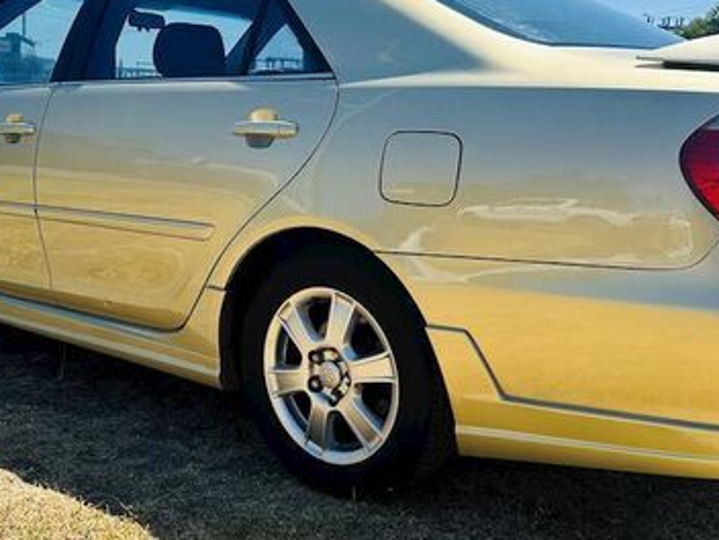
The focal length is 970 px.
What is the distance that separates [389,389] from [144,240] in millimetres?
950

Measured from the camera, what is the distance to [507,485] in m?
2.88

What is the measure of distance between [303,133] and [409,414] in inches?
31.8

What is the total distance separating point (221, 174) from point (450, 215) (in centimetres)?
78

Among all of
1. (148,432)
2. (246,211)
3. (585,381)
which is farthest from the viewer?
(148,432)

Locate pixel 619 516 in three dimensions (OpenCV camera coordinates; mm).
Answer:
(722, 681, 2697)

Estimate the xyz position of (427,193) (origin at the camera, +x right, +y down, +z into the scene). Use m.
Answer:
(0.17, -0.19, 2.39)

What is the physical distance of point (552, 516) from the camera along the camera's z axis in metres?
2.69

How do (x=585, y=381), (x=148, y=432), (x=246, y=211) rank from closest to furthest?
(x=585, y=381), (x=246, y=211), (x=148, y=432)

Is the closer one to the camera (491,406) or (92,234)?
(491,406)

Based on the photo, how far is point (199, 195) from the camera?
9.39ft

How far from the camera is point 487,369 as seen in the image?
2.36 m

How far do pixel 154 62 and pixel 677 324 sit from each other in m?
1.90

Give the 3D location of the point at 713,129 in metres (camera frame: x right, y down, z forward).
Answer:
(0.76, -0.30, 2.06)

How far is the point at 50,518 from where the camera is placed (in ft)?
8.46

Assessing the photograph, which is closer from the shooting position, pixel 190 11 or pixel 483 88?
pixel 483 88

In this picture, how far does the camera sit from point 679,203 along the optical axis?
2.06m

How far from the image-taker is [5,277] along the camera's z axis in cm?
363

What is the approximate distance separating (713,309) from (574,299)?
0.99 ft

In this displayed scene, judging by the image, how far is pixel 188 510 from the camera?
2679 millimetres

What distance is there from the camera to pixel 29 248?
3476 millimetres

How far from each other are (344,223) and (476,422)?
1.99 feet

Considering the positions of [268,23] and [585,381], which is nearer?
[585,381]
